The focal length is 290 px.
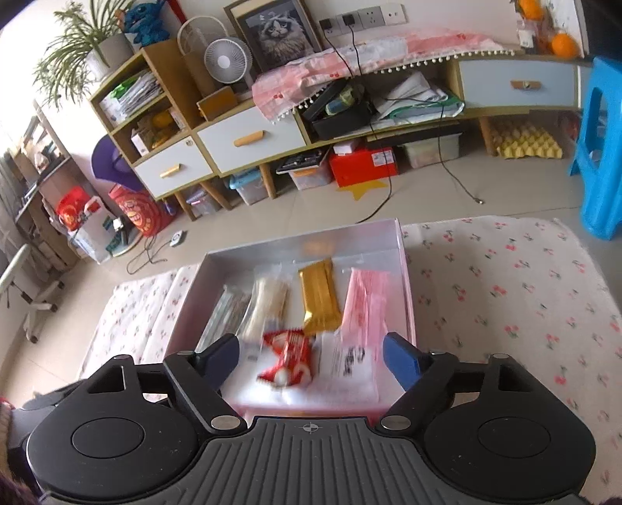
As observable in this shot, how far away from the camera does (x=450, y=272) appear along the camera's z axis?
0.919 ft

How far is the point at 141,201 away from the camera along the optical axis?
1.270 m

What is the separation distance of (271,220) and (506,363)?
1043mm

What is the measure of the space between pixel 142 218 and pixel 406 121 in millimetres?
1314

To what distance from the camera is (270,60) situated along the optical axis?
907 mm

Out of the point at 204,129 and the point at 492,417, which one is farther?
the point at 204,129

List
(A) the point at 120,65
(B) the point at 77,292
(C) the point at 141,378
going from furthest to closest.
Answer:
(B) the point at 77,292
(A) the point at 120,65
(C) the point at 141,378

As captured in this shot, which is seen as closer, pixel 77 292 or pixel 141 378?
pixel 141 378

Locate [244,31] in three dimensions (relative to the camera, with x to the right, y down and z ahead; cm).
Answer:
(-25.2, -88.9, 80.0)

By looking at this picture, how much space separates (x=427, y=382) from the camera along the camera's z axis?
7.2 cm

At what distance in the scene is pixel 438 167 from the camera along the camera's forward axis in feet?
3.024

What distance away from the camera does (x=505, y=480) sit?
3.3 cm

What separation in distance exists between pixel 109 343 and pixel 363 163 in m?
0.906

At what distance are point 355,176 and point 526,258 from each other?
807 mm

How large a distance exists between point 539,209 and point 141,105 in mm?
1386

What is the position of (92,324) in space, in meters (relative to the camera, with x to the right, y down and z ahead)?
(-1.111, 0.284, 1.146)

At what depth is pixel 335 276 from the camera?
1.085 ft

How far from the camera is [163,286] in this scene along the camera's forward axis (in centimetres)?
44.5

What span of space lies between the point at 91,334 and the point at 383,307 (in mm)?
1466

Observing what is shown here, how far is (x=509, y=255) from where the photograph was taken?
26.4 centimetres

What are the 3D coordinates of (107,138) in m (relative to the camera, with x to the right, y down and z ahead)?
(-0.965, -0.610, 1.017)

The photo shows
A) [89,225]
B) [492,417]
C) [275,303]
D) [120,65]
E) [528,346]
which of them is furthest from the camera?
[89,225]

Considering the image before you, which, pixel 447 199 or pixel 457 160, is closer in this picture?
pixel 447 199
